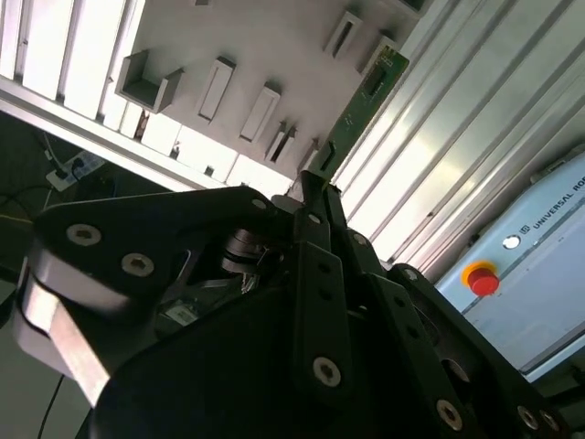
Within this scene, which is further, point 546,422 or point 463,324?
point 463,324

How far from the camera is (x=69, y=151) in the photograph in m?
1.27

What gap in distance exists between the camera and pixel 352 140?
159mm

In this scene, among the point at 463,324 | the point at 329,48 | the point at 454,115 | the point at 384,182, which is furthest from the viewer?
the point at 384,182

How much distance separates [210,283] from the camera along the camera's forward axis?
105 mm

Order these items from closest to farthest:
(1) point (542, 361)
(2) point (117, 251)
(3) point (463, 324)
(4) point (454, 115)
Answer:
(2) point (117, 251) < (3) point (463, 324) < (4) point (454, 115) < (1) point (542, 361)

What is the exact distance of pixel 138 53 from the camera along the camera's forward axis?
30.7 centimetres

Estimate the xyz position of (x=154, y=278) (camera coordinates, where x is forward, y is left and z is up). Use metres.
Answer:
(0.072, 0.027, -0.012)

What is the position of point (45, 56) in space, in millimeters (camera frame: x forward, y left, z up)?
(332, 228, 150)

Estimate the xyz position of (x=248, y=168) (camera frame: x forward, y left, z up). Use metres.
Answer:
(0.386, 0.046, 0.052)

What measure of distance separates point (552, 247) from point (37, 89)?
548 millimetres

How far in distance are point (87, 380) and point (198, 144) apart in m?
0.33

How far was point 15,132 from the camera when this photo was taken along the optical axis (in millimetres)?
1243

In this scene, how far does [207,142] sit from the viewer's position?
371 millimetres

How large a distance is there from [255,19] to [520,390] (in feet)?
1.03

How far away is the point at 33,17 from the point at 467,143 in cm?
41.9

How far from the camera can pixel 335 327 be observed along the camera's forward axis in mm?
75

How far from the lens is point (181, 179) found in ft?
1.30

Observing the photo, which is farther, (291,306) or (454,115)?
(454,115)

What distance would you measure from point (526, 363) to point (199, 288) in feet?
1.78

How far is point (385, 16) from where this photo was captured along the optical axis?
299 millimetres

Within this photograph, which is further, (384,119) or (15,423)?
(15,423)
